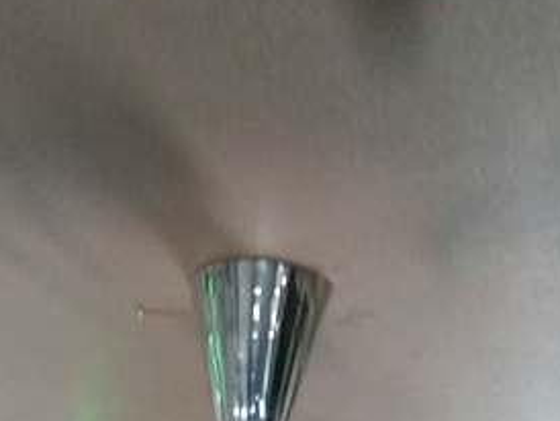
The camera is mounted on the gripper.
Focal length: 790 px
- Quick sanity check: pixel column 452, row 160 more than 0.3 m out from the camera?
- No.
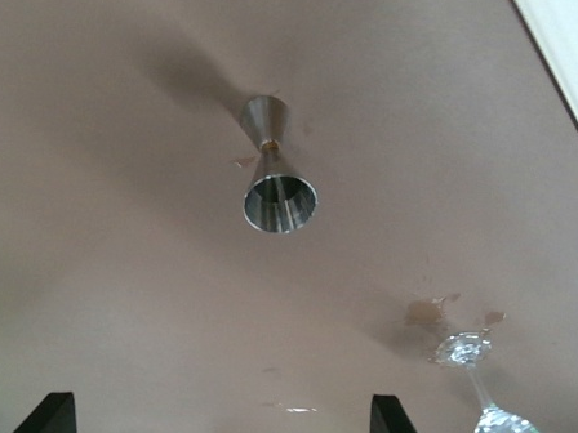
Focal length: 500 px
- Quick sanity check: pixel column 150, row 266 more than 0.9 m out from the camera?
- No.
